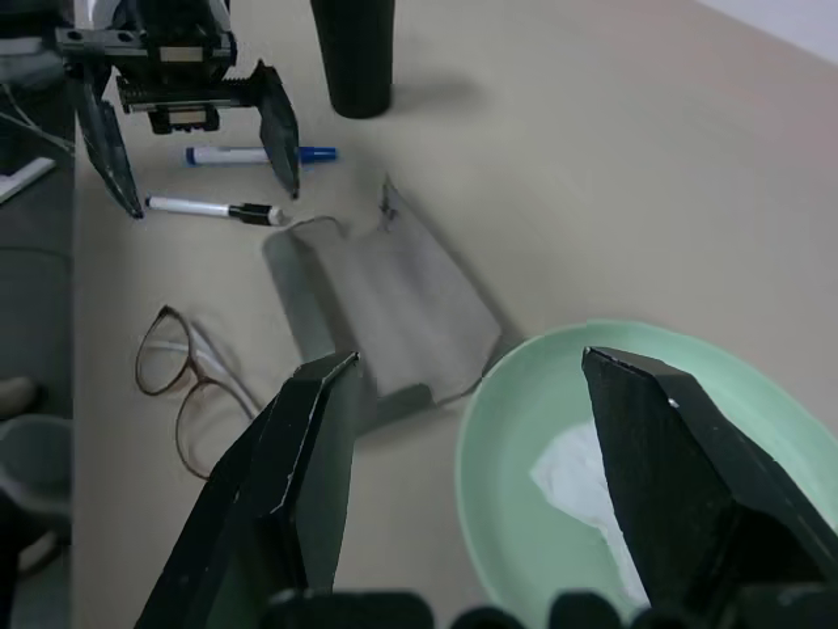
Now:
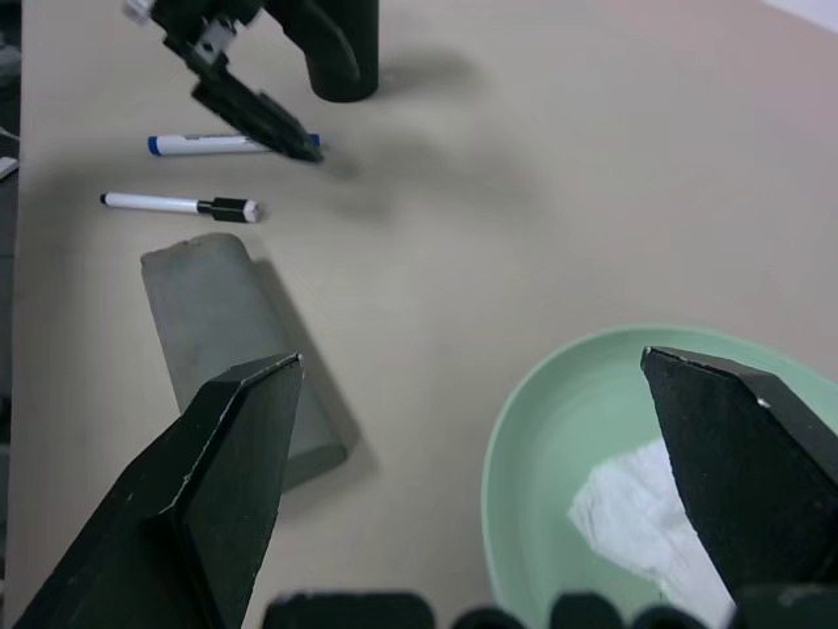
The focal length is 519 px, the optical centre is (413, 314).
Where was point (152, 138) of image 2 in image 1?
[190, 149]
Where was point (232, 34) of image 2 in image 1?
moved
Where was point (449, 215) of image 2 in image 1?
[448, 222]
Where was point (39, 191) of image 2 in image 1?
[94, 195]
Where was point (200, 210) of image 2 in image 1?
[231, 213]
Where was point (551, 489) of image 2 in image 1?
[518, 453]
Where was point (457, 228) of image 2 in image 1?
[454, 233]
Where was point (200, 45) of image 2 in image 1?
moved
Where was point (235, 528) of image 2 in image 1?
on the gripper
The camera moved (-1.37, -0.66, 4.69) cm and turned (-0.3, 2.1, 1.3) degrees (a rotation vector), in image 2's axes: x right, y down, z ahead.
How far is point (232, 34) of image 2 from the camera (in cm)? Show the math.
In image 1: it moved, so can't triangulate
Estimated depth: about 28.0 cm
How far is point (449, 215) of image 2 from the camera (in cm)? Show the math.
In image 1: (448, 222)
Lens distortion: small
Without the rotation = (448, 222) rotated by (0.3, -2.1, -1.3) degrees = (427, 219)
Disparity in x = 427 - 449 = -22 px
Pixels from centre = 427 - 413 = 14 px
Depth = (focal length * move right - pixels from centre * move ahead) / disparity = (519 * (-1.37) - 14 * 4.69) / (-22) = (-711.03 - 65.66) / (-22) = -776.69 / (-22) = 35.3 cm
